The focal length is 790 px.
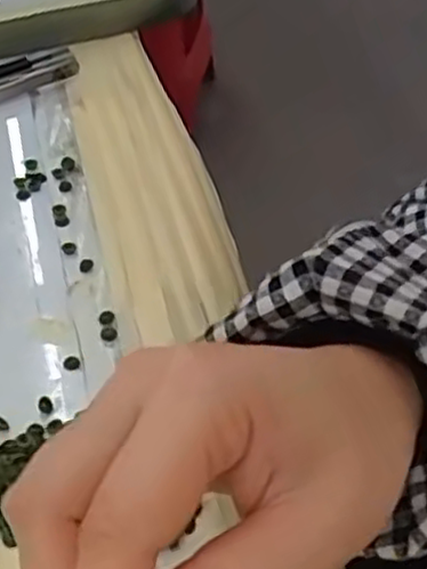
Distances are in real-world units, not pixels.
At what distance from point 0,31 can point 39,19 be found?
0.025 meters

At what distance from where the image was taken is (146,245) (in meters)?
0.385

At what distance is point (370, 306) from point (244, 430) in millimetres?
65

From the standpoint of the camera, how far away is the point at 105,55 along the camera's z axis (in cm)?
52.1

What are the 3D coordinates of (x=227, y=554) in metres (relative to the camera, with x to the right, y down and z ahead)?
(0.003, 0.062, 0.176)

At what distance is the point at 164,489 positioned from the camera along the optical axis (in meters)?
0.167

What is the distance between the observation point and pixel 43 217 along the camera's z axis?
404 mm

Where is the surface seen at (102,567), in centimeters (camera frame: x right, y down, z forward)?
(-2.3, 6.0, 16.0)

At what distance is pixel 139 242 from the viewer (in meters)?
0.387

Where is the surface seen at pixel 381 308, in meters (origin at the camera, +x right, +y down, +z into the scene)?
(0.046, 0.007, 0.225)

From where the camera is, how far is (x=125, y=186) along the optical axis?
16.48 inches

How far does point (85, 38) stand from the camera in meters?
0.527

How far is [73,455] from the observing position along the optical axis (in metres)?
0.185

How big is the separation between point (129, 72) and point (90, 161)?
10.1 cm

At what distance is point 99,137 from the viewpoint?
1.464ft
